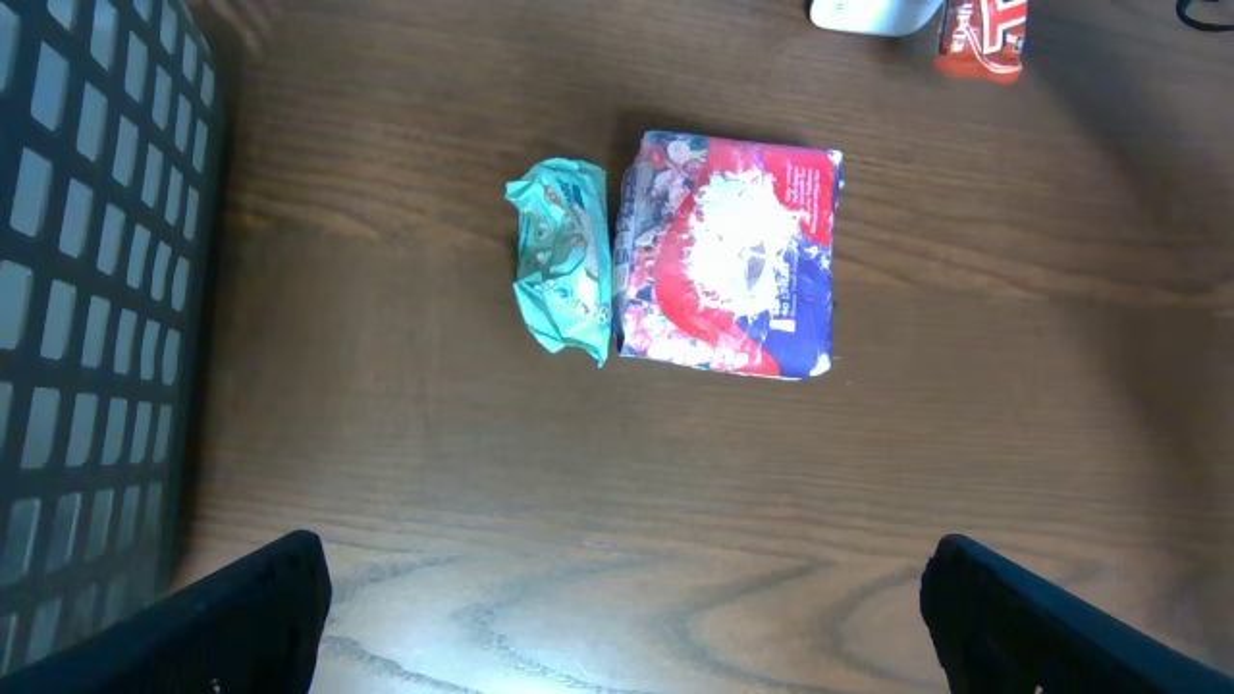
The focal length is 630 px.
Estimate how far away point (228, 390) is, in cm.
34.8
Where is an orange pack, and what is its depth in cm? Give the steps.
Location: (978, 64)
Endpoints: (941, 34), (1023, 43)
Size in the image = √((1023 − 941)² + (43 − 34)²) = 82 px
Physical size ≈ 4.9 cm
Depth = focal length × physical size / size in the image = 630 × 4.9 / 82 = 37.6 cm
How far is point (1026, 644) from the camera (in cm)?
7.3
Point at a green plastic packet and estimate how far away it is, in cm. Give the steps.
Location: (563, 286)
Endpoints: (553, 158), (566, 345)
Size in the image = √((566 − 553)² + (345 − 158)²) = 187 px
Physical size ≈ 10.6 cm
Depth = focal length × physical size / size in the image = 630 × 10.6 / 187 = 35.7 cm
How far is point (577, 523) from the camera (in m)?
0.367
